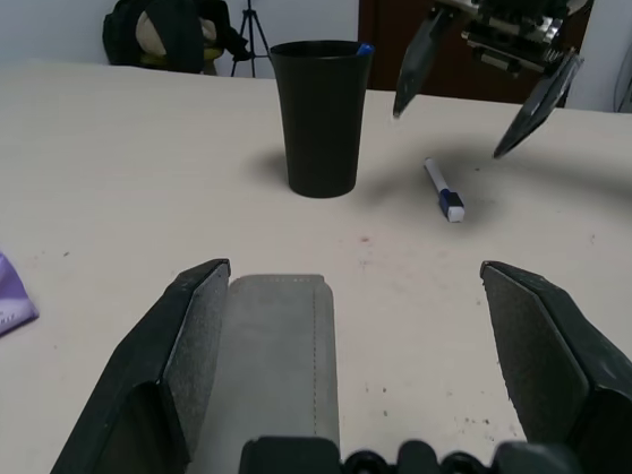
1. I'd like the distance from the camera to the point at (37, 348).
(A) 24 centimetres (B) 47 centimetres (C) 184 centimetres (D) 93 centimetres
A
2. Let me know the depth of the point at (384, 427).
(A) 12 centimetres (B) 19 centimetres
B
3. Let me know the depth of the point at (83, 35).
(A) 154 centimetres (B) 269 centimetres
A
4. Distance from the point at (323, 156) to the point at (83, 35)?
(A) 268 centimetres (B) 458 centimetres (C) 157 centimetres
C
5. farther from camera: the point at (387, 161) or the point at (548, 233)?
(A) the point at (548, 233) (B) the point at (387, 161)
B
